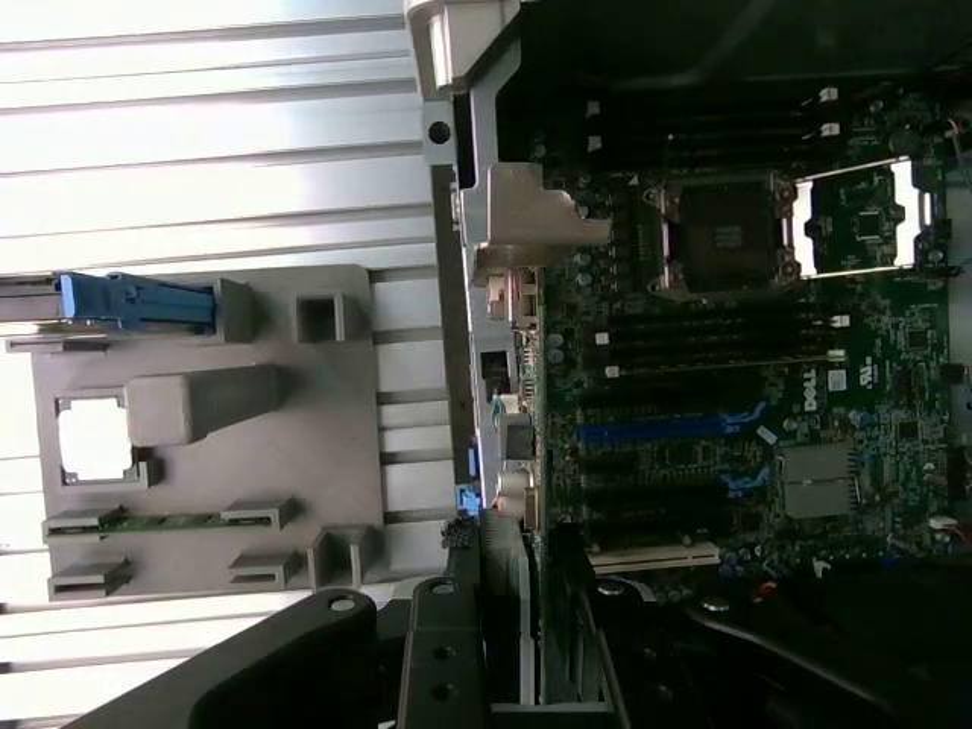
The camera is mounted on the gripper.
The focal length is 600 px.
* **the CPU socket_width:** 0.082 m
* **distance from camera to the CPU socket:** 0.367 m
